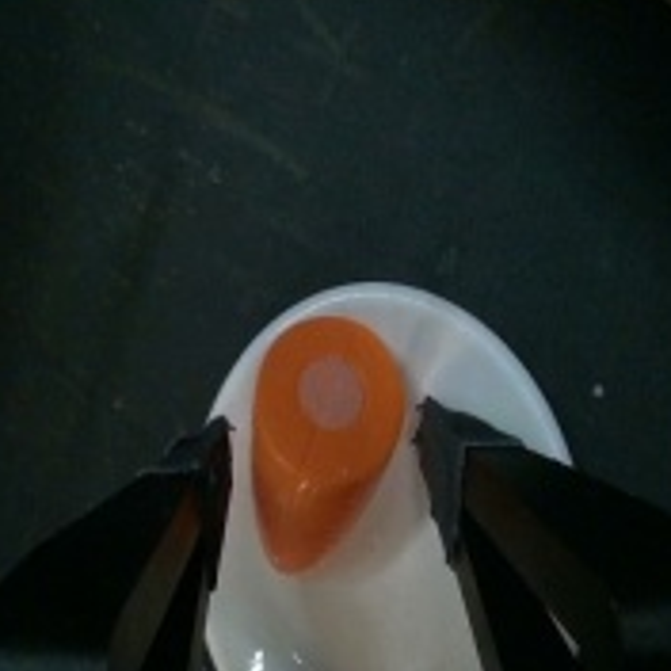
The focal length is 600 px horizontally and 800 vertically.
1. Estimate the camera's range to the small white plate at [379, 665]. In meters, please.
approx. 0.148 meters
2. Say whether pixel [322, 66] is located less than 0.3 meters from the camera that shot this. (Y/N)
Y
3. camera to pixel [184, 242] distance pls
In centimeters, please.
approx. 17.3 centimeters
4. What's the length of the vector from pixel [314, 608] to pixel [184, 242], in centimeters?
approx. 8.5 centimeters
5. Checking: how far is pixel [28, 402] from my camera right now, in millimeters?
approx. 187 millimeters
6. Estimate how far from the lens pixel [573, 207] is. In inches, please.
approx. 5.6 inches
